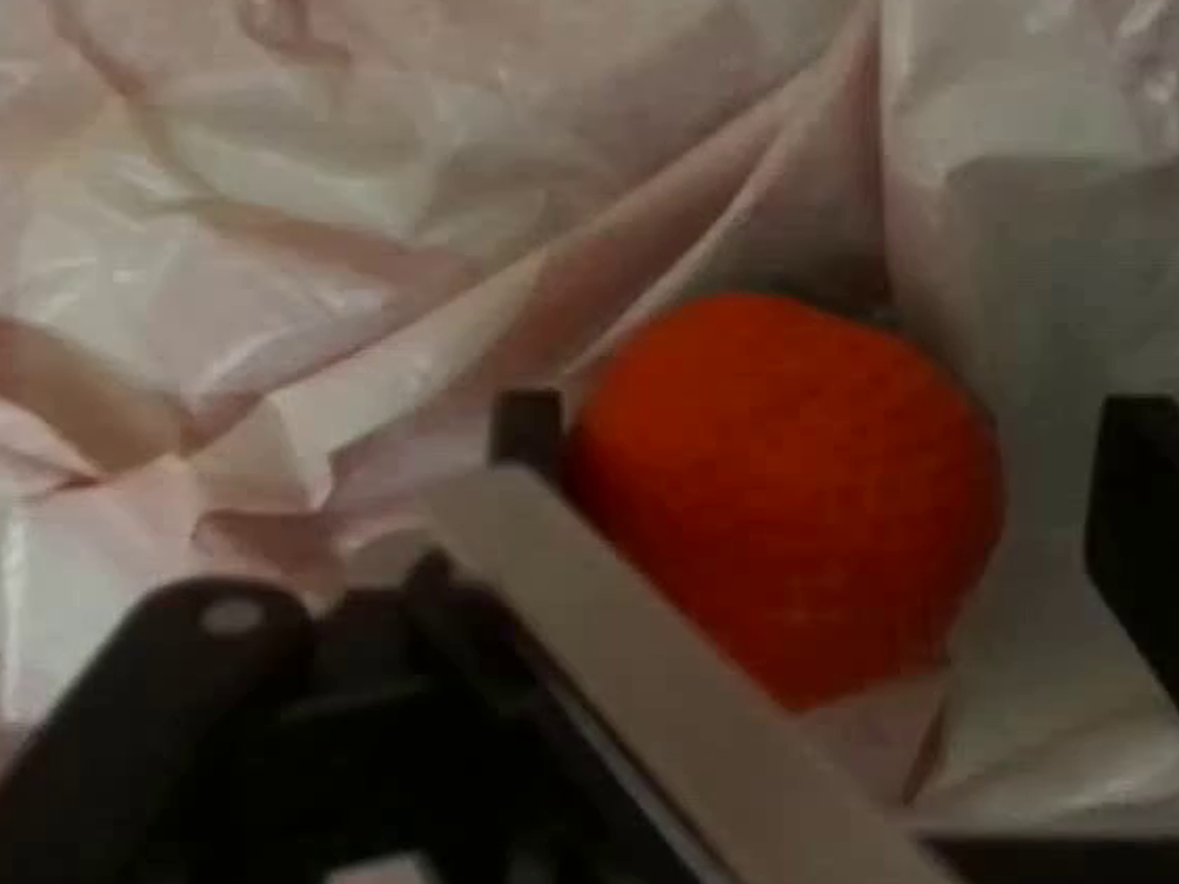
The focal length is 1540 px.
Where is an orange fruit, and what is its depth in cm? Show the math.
Location: (788, 489)
Endpoints: (642, 331), (951, 622)
Span in pixels = sqrt((951 - 642)**2 + (622 - 331)**2) = 424 px
Actual span ~ 4.1 cm
Distance = focal length * actual span / span in pixels = 1540 * 4.1 / 424 = 14.9 cm
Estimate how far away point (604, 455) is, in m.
0.147
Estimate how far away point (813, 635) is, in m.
0.141
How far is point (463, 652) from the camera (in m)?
0.112
